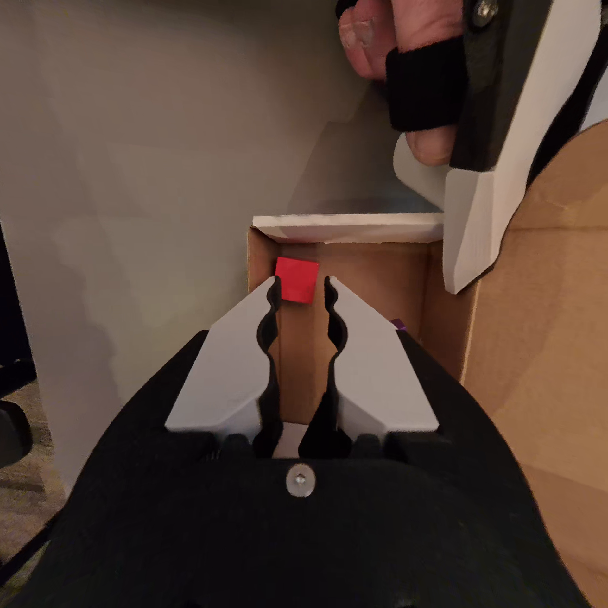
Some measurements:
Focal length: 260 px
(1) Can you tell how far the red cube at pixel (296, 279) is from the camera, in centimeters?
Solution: 15.8
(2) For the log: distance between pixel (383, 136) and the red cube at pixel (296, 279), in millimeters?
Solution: 103
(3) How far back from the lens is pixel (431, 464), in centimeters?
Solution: 5.6
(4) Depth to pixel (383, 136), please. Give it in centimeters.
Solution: 15.7
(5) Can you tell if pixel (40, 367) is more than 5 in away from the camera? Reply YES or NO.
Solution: YES
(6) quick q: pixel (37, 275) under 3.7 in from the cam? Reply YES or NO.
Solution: NO
